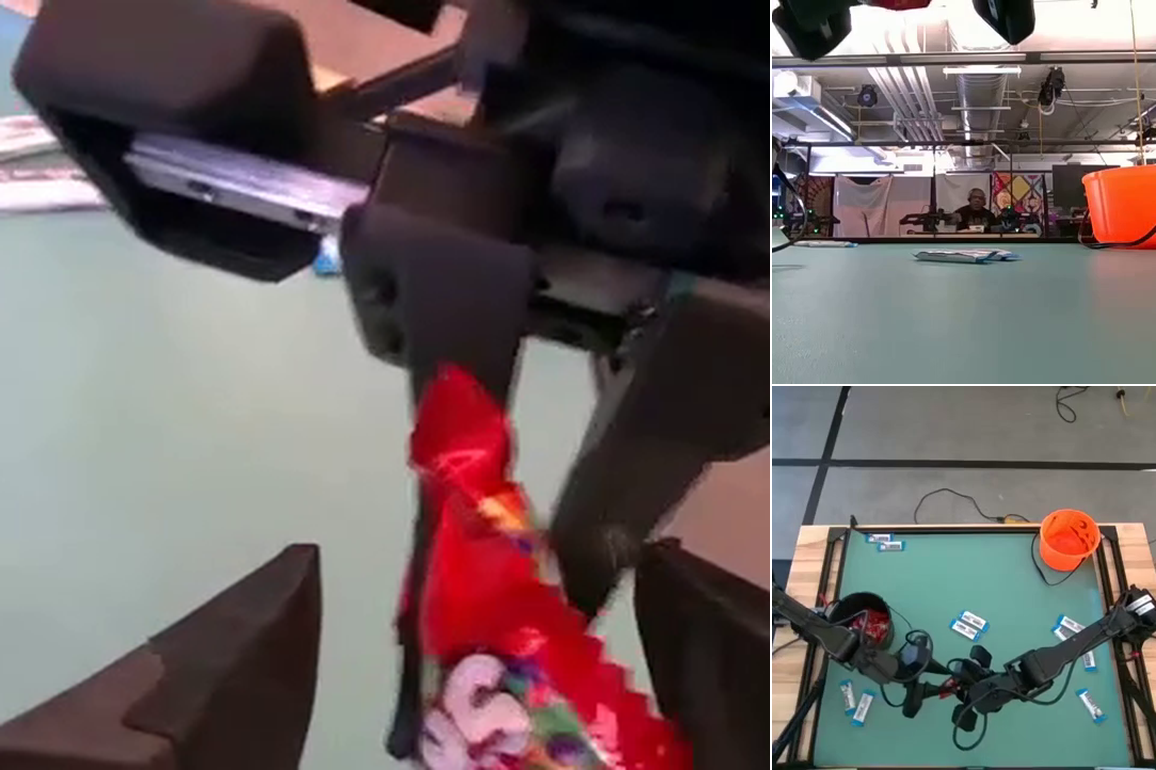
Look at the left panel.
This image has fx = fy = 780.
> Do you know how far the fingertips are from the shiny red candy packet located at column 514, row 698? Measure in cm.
Approximately 2 cm.
